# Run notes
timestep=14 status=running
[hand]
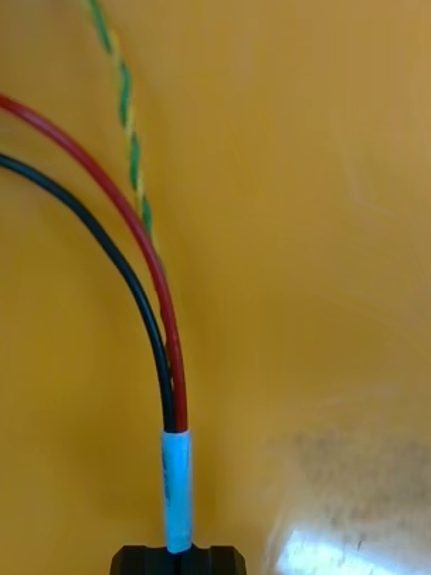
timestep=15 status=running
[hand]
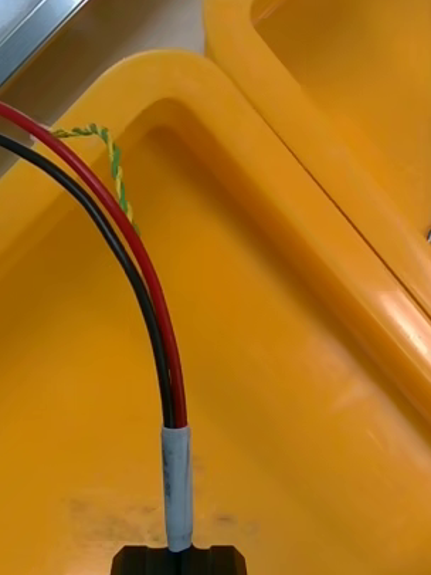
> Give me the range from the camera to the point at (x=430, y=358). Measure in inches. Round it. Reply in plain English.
About 8 inches from the camera.
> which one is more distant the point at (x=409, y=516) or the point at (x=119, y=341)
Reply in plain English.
The point at (x=409, y=516) is farther.
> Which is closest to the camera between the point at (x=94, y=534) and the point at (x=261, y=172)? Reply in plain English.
The point at (x=261, y=172), it seems.
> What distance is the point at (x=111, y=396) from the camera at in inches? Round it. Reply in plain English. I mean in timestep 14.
That's 4 inches.
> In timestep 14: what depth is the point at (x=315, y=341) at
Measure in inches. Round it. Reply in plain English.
Close to 4 inches.
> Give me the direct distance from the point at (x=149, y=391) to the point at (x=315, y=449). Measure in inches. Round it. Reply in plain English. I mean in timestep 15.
3 inches or so.
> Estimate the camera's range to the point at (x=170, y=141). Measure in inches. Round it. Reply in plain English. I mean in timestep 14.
4 inches, roughly.
